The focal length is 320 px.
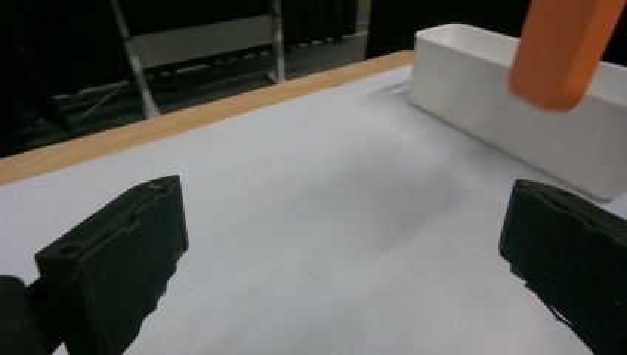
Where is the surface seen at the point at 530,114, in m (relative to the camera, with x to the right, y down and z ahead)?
(0.223, -0.064, 0.326)

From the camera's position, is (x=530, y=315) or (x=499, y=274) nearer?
(x=530, y=315)

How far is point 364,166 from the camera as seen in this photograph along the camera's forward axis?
34.8 cm

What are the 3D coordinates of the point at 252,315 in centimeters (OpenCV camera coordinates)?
(-4.1, 9.5, 22.0)

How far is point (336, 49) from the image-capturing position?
96.80 inches

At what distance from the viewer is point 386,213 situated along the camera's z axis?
0.965 feet

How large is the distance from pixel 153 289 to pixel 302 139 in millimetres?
321

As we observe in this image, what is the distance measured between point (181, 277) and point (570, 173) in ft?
1.226

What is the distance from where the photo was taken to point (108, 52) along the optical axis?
178.1 cm

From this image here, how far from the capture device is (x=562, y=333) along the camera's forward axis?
0.699 ft

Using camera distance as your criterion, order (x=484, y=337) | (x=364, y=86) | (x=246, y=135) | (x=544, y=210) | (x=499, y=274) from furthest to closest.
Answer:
(x=364, y=86)
(x=246, y=135)
(x=499, y=274)
(x=484, y=337)
(x=544, y=210)

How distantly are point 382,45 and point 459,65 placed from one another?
123.0cm

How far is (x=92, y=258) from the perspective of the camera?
5.7cm

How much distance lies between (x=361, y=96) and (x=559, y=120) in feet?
0.806

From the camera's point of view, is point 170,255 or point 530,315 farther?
point 530,315

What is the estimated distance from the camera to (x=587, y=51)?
153mm

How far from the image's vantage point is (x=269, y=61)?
7.341ft
